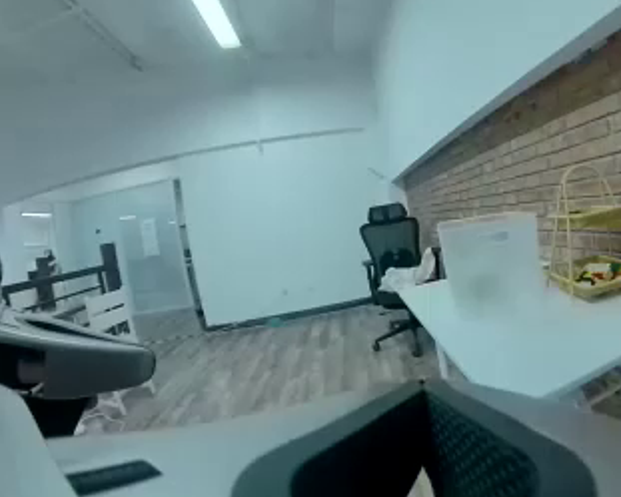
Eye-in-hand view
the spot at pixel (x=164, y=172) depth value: 3.81 meters
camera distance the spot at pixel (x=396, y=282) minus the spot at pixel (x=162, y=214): -1.70 meters
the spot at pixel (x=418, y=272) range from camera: 2.24 meters
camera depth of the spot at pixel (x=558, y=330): 0.43 meters
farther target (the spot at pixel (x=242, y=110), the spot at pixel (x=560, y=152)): the spot at pixel (x=242, y=110)
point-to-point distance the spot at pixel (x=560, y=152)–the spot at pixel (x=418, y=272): 1.61 meters
